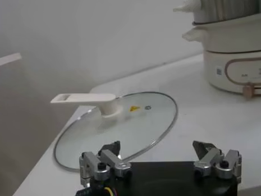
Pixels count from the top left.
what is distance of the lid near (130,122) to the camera 40.9 centimetres
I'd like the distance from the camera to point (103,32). 73.3 centimetres
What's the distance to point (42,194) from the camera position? 30.2 centimetres
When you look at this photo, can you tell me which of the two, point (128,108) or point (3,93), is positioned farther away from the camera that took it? point (3,93)
